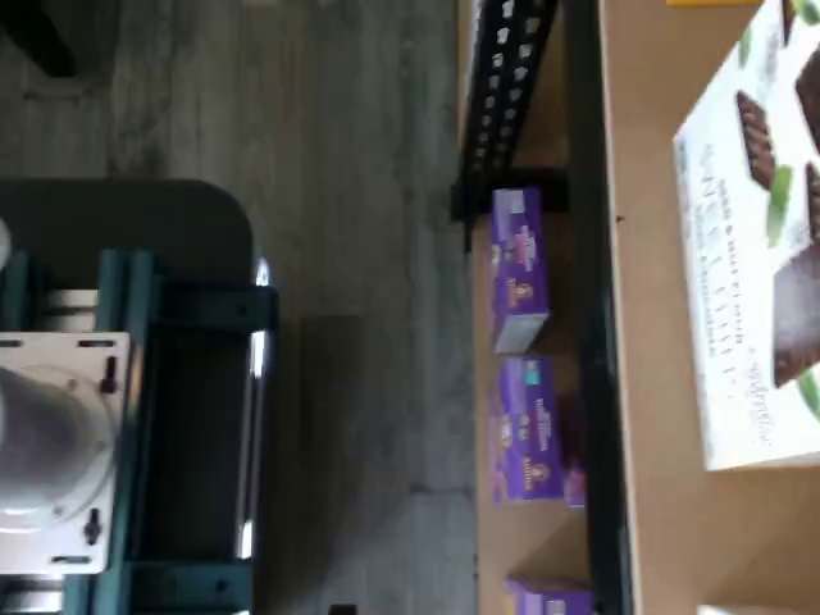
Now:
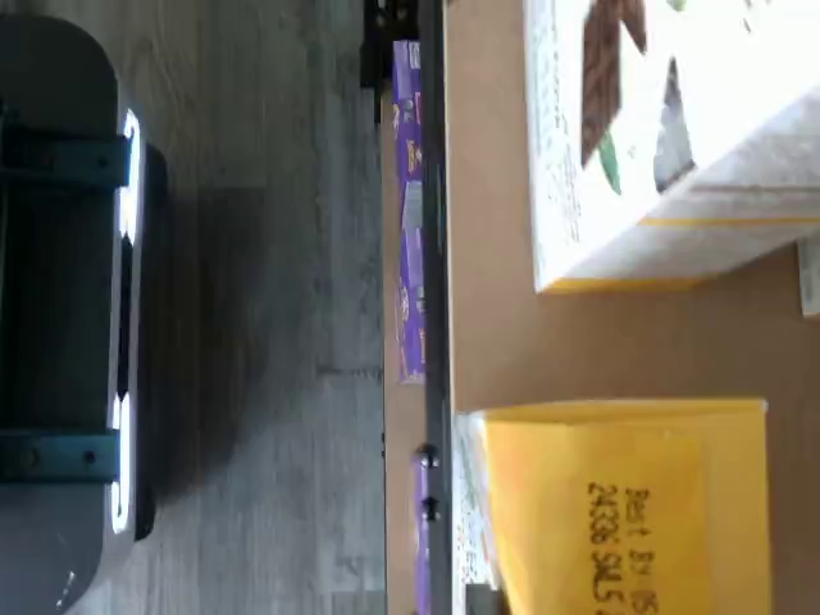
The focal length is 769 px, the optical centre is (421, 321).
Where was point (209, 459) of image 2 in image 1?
[306, 579]
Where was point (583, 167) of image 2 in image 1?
[776, 387]
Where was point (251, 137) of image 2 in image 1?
[349, 269]
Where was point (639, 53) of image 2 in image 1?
out of view
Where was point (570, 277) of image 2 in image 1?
[751, 467]
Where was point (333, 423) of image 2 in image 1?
[426, 544]
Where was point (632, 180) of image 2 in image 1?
out of view
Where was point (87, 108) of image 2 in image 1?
[227, 259]
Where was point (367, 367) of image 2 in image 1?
[458, 486]
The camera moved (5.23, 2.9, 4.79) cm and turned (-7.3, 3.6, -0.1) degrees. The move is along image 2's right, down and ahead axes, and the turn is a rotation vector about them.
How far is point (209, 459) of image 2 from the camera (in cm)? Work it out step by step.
Same point in image 1: (306, 579)
Lens distortion: small
With the camera's turn undone = (306, 579) rotated by (7.3, -3.6, 0.1) degrees = (260, 476)
Parallax in x = 260 − 209 = 51 px
Pixels from centre = 260 − 421 = -161 px
Depth = (focal length × move right − pixels from centre × move ahead) / parallax = (769 × 5.23 − (-161) × 4.79) / 51 = (4021.87 − (-771.19)) / 51 = 4793.06 / 51 = 94.0 cm
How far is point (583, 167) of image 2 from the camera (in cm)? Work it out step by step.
Same point in image 1: (776, 387)
Lens distortion: small
With the camera's turn undone = (776, 387) rotated by (7.3, -3.6, 0.1) degrees = (718, 289)
Parallax in x = 718 − 583 = 135 px
Pixels from centre = 718 − 421 = 297 px
Depth = (focal length × move right − pixels from centre × move ahead) / parallax = (769 × 5.23 − 297 × 4.79) / 135 = (4021.87 − 1422.63) / 135 = 2599.24 / 135 = 19.3 cm
